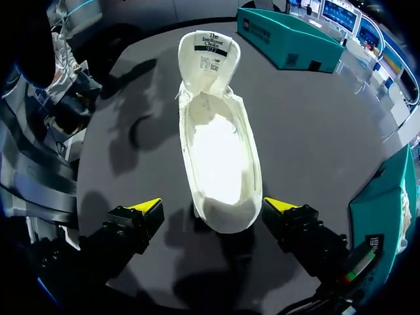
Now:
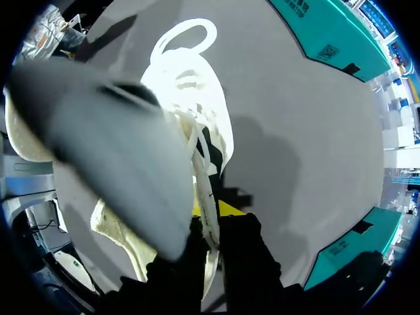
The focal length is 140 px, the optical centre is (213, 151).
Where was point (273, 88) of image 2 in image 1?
[261, 89]
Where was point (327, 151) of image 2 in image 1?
[312, 118]
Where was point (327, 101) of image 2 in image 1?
[301, 90]
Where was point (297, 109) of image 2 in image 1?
[280, 97]
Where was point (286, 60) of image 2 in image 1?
[266, 73]
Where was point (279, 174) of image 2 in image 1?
[282, 134]
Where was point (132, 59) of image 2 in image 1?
[164, 84]
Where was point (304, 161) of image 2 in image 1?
[297, 125]
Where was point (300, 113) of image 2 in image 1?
[283, 99]
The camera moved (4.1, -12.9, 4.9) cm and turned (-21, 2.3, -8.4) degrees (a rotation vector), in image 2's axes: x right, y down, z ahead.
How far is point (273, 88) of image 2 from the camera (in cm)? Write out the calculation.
In image 1: (261, 89)
Lens distortion: too large to triangulate
Depth by eye ≈ 17.9 cm
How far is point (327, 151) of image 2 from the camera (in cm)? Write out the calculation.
In image 1: (312, 118)
Lens distortion: too large to triangulate
Depth by eye ≈ 17.5 cm
